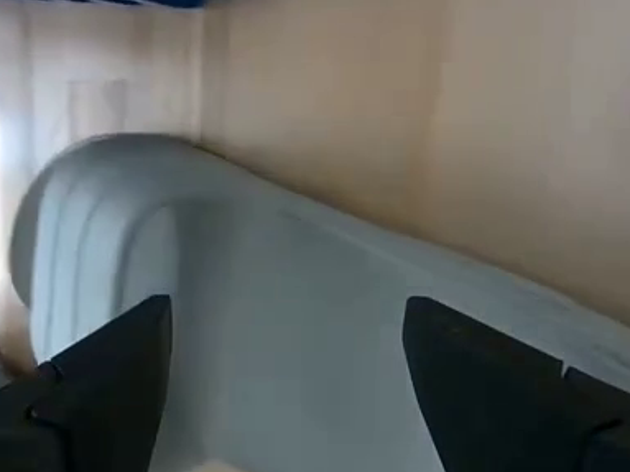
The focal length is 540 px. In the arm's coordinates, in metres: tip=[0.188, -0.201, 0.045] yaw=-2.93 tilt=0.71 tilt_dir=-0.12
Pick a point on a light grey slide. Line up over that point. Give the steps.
Light grey slide: at (147, 219)
Going straight down, the gripper lands at: (405, 279)
Offset right in the picture ≈ -0.068 m
Offset up in the picture ≈ 0.016 m
Picture right, in the arm's axes = (cos(yaw), sin(yaw)) = (cos(-2.93), sin(-2.93)) = (-0.978, -0.210)
Picture up, in the arm's axes = (-sin(yaw), cos(yaw)) = (0.210, -0.978)
Move = offset right × picture right + offset up × picture up = -0.068 × (-0.978, -0.210) + 0.016 × (0.210, -0.978) = (0.070, -0.001) m
Goal = tip + move = (0.188, -0.201) + (0.070, -0.001) = (0.258, -0.202) m
Length of the move = √(0.070² + (-0.001)²) = 0.070 m
Lined up before the move (within 0.02 m)? 0.070 ≥ 0.02, so no
